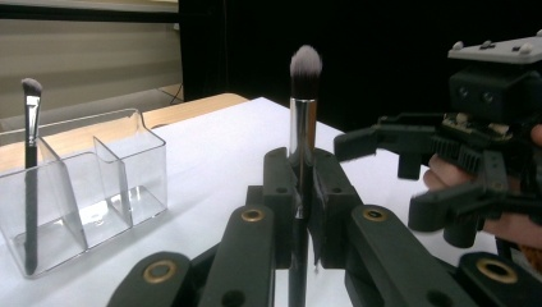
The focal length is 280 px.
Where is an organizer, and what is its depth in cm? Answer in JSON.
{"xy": [96, 186], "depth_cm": 22.5}
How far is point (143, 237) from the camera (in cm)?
27.2
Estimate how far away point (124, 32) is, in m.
1.420
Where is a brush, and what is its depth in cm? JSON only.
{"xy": [31, 85], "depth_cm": 21.7}
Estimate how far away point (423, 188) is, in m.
0.427
